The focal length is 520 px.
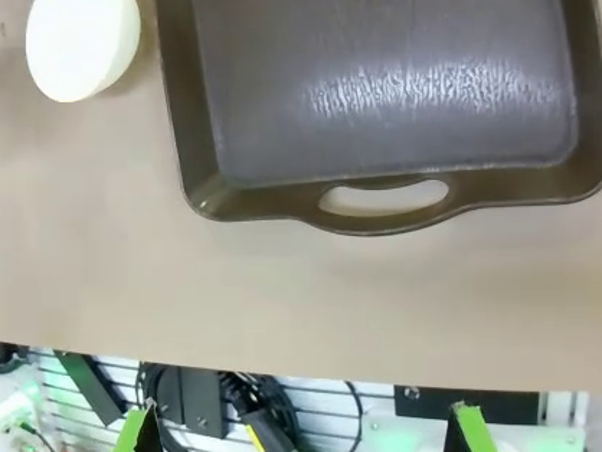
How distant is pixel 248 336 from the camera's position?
1.355ft

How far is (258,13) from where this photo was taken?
344mm

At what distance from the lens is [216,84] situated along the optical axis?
0.370m

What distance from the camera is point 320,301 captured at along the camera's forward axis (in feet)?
1.244

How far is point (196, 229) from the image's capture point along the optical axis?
410 millimetres

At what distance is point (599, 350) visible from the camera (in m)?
0.299

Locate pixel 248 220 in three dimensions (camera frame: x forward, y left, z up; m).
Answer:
(0.356, 0.036, 0.004)

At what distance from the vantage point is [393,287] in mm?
352

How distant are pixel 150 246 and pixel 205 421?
31.1 centimetres

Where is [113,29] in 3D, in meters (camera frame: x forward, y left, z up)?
(0.343, 0.134, 0.144)

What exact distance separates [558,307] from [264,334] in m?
0.222

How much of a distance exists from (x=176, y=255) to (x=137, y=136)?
0.105m

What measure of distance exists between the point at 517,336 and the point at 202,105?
0.275m

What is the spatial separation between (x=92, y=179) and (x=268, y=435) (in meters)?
0.338

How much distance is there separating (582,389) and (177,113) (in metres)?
0.343

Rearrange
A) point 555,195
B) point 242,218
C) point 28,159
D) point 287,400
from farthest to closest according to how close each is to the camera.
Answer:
point 287,400 > point 28,159 > point 242,218 > point 555,195

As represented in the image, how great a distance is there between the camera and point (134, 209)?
433 millimetres

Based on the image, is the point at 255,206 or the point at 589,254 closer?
the point at 589,254

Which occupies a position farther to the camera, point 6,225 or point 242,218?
point 6,225

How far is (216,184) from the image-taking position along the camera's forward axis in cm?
38.2

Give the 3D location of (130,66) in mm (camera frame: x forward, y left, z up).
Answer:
(402, 139, 133)

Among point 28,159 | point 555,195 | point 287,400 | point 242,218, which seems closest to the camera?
point 555,195
